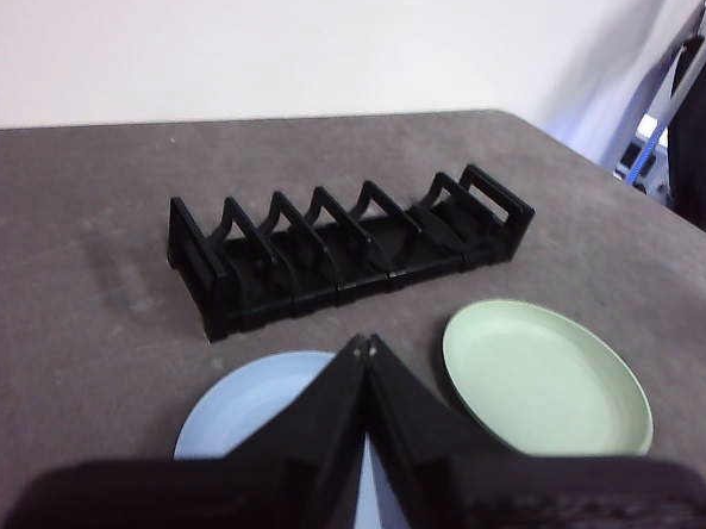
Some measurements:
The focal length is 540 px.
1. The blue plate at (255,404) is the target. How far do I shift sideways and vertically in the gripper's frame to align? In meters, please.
To line the gripper up with the blue plate at (255,404) in its own frame, it should move 0.086 m left and 0.196 m down.
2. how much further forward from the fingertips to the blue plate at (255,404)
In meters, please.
In the pointing direction, the distance still to close between the jaws and the blue plate at (255,404) is 0.240 m.
